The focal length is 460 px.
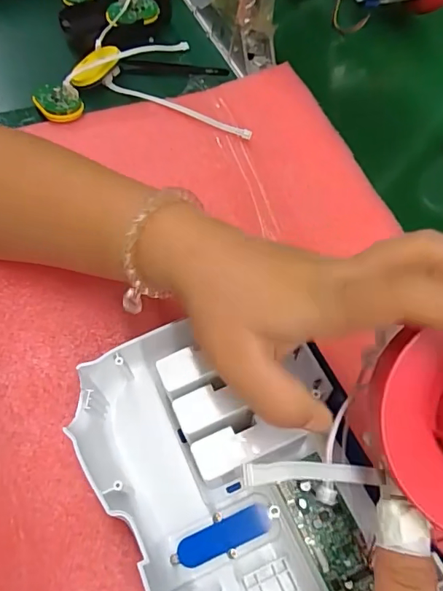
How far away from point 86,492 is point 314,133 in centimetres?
33.4

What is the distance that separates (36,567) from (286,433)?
0.520 feet

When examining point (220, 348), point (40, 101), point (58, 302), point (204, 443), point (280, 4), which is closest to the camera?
point (220, 348)

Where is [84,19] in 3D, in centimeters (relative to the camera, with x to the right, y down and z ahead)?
(-13.7, -27.1, 42.8)

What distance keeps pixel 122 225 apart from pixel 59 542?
18.3cm

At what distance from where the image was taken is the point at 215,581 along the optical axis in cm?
24.8

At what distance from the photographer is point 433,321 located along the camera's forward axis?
16.0 centimetres

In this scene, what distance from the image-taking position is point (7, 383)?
28.6cm

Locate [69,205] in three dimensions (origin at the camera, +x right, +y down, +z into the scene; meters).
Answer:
(-0.089, -0.053, 0.254)

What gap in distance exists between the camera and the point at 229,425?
23.8cm

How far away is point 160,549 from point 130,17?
46.3 cm

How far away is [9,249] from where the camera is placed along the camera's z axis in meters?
0.285

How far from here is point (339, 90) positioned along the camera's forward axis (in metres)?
0.601

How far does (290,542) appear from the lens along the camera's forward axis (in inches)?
10.26

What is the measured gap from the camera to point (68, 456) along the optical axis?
27.6 cm

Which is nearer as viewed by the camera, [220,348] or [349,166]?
[220,348]

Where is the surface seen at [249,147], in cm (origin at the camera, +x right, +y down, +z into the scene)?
(2.1, -13.1, 40.5)

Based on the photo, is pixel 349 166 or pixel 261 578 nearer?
pixel 261 578

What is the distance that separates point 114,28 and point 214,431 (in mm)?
399

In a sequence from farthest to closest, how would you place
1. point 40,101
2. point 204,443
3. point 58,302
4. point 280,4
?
point 280,4, point 40,101, point 58,302, point 204,443

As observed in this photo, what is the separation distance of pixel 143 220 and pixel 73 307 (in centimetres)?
12.0

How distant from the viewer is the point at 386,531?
189mm
